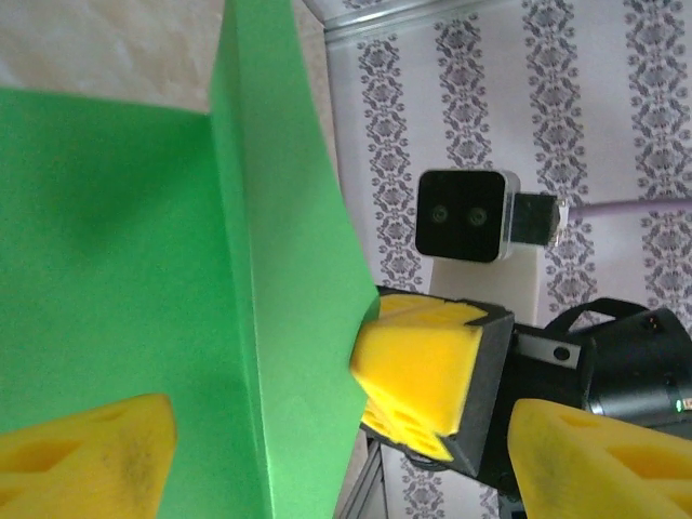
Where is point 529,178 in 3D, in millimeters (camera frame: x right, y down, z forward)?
(300, -133, 668)

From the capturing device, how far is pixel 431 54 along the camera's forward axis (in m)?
0.71

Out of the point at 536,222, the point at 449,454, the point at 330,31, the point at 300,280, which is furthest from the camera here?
the point at 330,31

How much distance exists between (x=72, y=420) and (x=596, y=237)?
28.24 inches

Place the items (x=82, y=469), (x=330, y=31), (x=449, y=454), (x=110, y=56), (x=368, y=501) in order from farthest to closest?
1. (x=330, y=31)
2. (x=368, y=501)
3. (x=110, y=56)
4. (x=449, y=454)
5. (x=82, y=469)

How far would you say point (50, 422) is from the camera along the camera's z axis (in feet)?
0.25

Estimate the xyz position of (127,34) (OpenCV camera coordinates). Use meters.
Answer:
(-0.138, -0.149, 0.273)

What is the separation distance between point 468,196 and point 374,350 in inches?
4.01

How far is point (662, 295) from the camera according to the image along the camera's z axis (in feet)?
2.02

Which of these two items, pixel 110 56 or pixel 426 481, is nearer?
pixel 110 56

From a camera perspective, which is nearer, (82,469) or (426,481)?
(82,469)

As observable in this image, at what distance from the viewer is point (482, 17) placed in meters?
0.68

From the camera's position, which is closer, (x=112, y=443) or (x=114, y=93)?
(x=112, y=443)

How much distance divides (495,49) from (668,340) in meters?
0.61

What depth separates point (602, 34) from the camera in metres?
0.63

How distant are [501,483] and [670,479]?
0.344 feet

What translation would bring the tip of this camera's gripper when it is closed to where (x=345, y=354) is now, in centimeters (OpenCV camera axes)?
(0.1, -0.9, 2.6)

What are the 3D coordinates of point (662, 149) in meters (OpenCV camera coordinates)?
(0.467, -0.164, 0.607)

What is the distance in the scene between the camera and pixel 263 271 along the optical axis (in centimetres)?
9.4

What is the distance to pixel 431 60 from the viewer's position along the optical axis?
71.0cm

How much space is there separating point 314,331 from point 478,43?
2.380 ft

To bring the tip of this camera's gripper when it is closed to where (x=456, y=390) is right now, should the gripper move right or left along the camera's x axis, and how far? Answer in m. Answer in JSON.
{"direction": "right", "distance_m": 0.033}

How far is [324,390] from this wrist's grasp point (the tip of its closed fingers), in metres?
0.02

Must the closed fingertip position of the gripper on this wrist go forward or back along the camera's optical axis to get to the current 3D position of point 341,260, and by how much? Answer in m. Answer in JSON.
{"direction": "forward", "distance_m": 0.018}

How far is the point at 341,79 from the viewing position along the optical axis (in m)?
0.76

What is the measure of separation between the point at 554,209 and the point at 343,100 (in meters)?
0.65

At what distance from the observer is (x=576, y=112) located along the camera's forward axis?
64.3 centimetres
